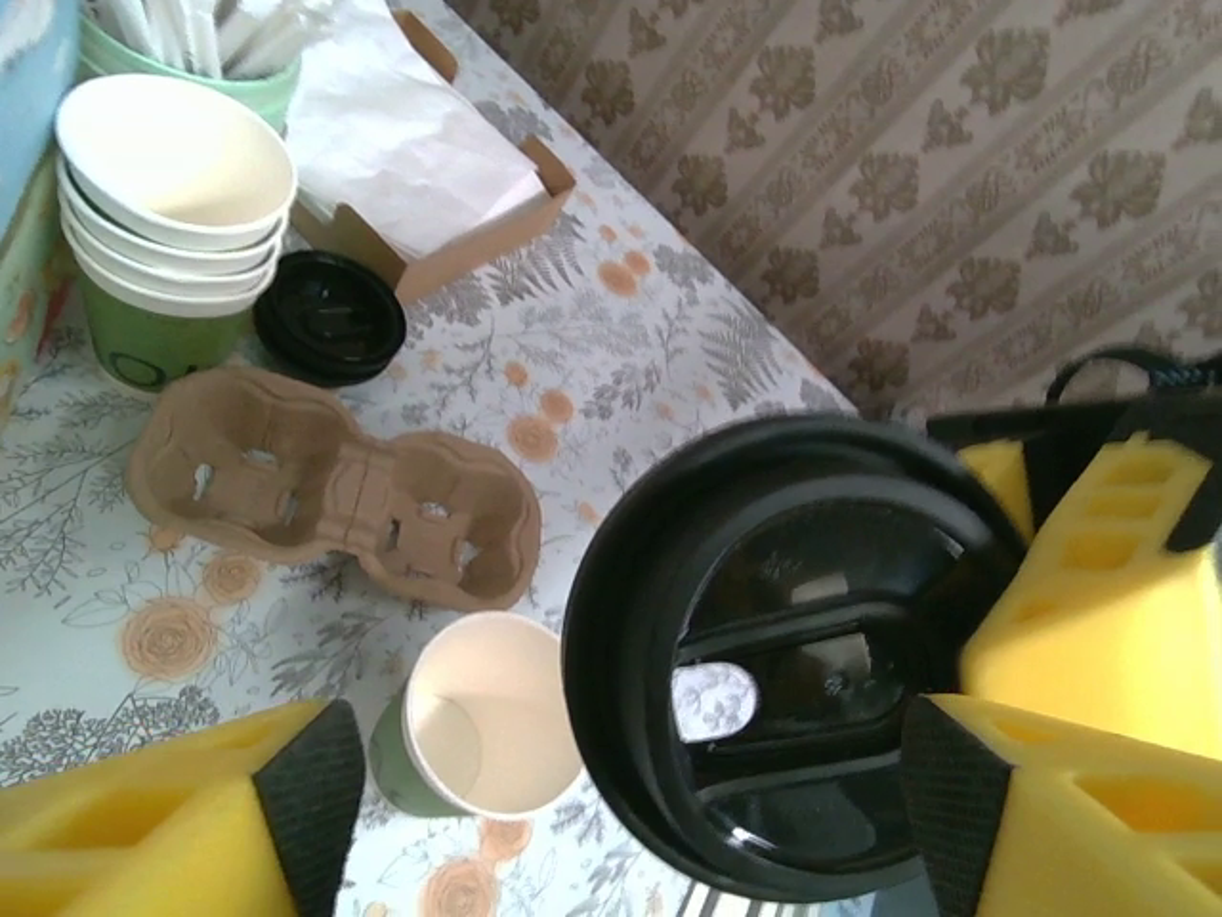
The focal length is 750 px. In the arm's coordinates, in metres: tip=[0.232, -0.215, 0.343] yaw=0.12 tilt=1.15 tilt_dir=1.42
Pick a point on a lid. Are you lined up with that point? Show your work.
Lid: at (825, 554)
Going straight down, the gripper lands at: (252, 915)
Gap right in the picture ≈ 0.035 m
Gap up in the picture ≈ 0.032 m
Picture right, in the arm's axes = (cos(yaw), sin(yaw)) = (cos(0.12), sin(0.12)) = (0.993, 0.120)
Picture up, in the arm's axes = (-sin(yaw), cos(yaw)) = (-0.120, 0.993)
Move = gap right · picture right + gap up · picture up = 0.035 · (0.993, 0.120) + 0.032 · (-0.120, 0.993) = (0.031, 0.036) m
New position = tip + move = (0.232, -0.215) + (0.031, 0.036) = (0.263, -0.179) m
Length of the move = √(0.031² + 0.036²) = 0.048 m
Lined up (within 0.02 m)? 0.048 ≥ 0.02, so no
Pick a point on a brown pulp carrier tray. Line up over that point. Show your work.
Brown pulp carrier tray: at (252, 459)
Going straight down, the gripper lands at: (252, 915)
Gap right in the picture ≈ -0.058 m
Gap up in the picture ≈ 0.222 m
Picture right, in the arm's axes = (cos(yaw), sin(yaw)) = (cos(0.12), sin(0.12)) = (0.993, 0.120)
Picture up, in the arm's axes = (-sin(yaw), cos(yaw)) = (-0.120, 0.993)
Move = gap right · picture right + gap up · picture up = -0.058 · (0.993, 0.120) + 0.222 · (-0.120, 0.993) = (-0.084, 0.213) m
New position = tip + move = (0.232, -0.215) + (-0.084, 0.213) = (0.148, -0.002) m
Length of the move = √((-0.084)² + 0.213²) = 0.229 m
Lined up already (within 0.02 m)? 0.229 ≥ 0.02, so no
